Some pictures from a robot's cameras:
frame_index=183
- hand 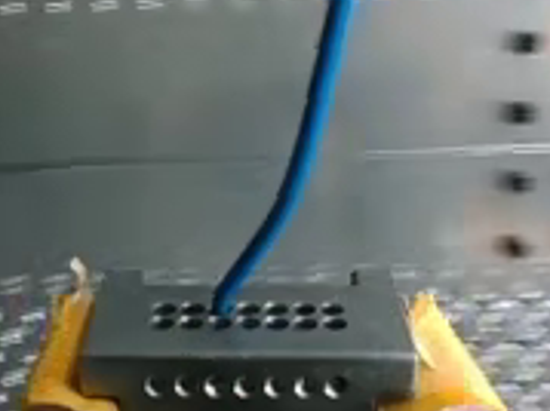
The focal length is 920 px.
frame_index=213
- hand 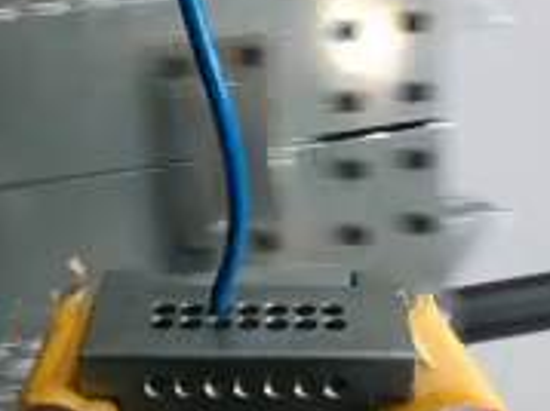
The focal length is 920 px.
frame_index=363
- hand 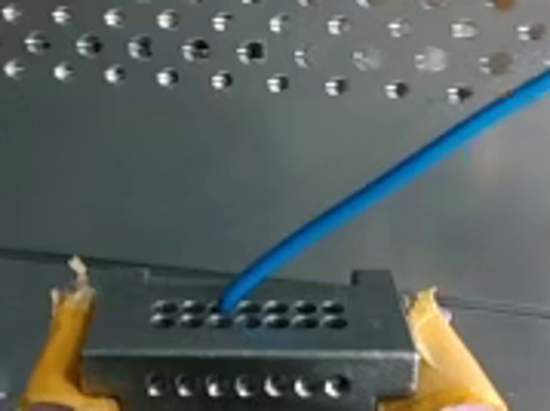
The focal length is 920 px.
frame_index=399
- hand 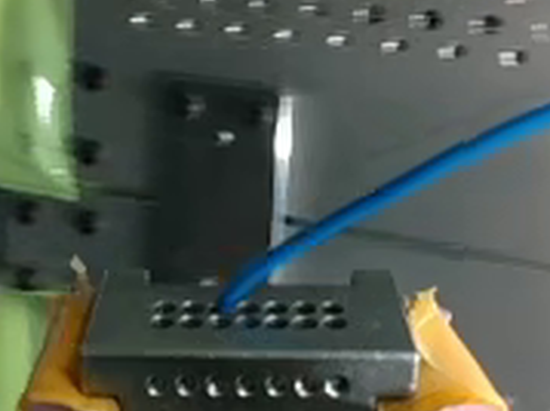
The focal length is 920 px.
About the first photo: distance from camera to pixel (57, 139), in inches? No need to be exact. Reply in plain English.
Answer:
It's 16 inches away.
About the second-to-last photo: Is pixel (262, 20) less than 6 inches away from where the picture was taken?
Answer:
nope
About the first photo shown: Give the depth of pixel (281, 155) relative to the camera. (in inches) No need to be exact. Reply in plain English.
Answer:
16 inches from the camera.
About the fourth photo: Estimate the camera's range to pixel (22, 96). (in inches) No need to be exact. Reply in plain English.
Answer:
The camera is 15 inches from pixel (22, 96).
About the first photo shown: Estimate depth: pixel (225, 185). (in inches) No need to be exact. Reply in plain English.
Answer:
Depth: 16 inches.
